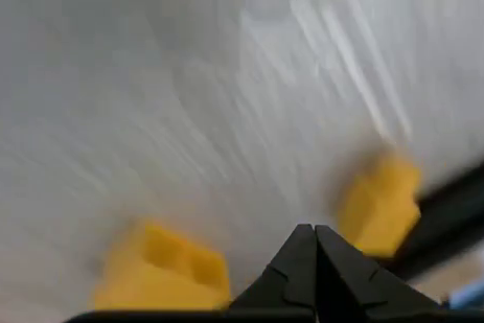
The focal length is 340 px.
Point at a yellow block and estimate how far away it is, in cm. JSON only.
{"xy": [166, 275], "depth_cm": 17.5}
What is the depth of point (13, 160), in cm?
15.2
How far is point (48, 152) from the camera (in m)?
0.154
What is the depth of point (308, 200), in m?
0.213
